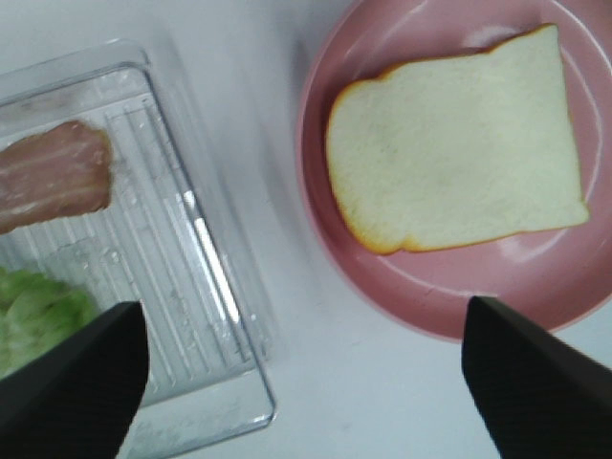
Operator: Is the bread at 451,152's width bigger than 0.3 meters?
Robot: No
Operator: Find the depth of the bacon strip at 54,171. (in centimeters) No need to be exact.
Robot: 25 centimeters
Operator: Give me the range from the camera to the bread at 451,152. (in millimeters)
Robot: 246 millimeters
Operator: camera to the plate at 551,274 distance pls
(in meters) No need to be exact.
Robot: 0.28 meters
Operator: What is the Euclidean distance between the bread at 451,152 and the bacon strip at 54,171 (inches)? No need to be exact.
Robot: 8 inches
